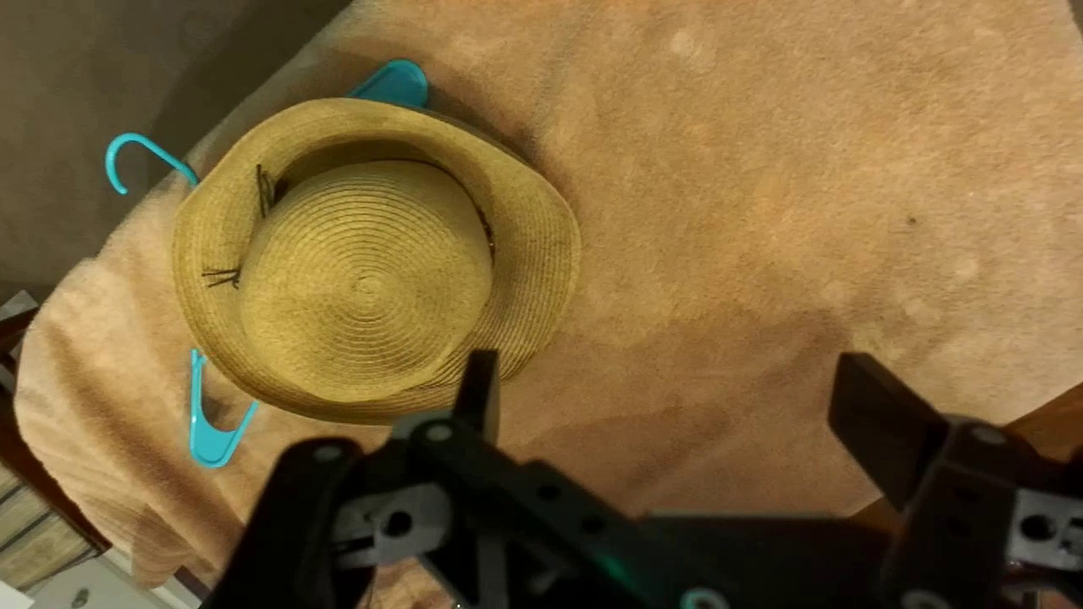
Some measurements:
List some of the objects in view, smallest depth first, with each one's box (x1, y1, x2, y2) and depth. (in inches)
1. straw hat: [173, 99, 580, 423], 16.4 in
2. orange towel: [16, 0, 1083, 583], 19.3 in
3. blue plastic hanger: [189, 349, 259, 468], 23.3 in

